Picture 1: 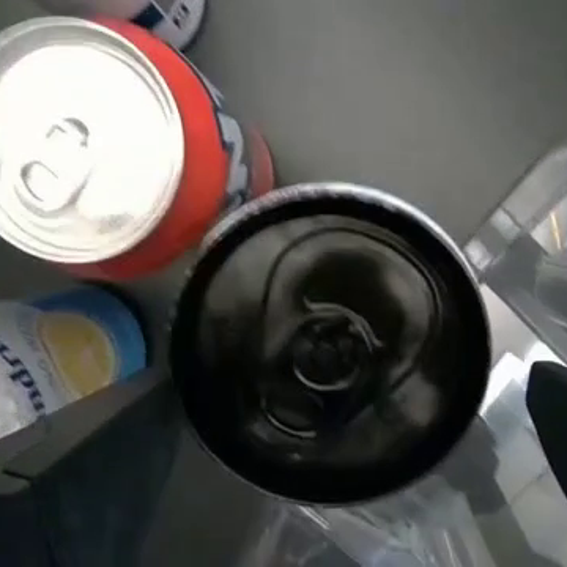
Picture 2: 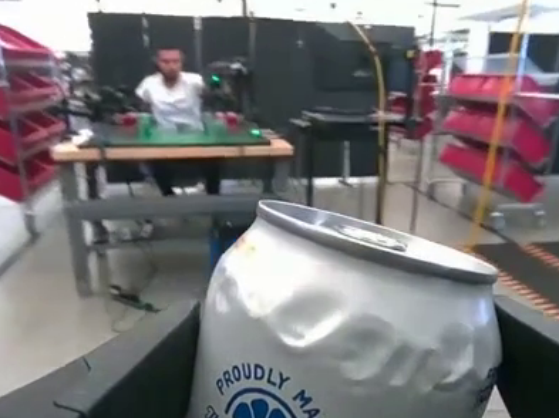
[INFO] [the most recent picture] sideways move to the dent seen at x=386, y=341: right: 5 millimetres
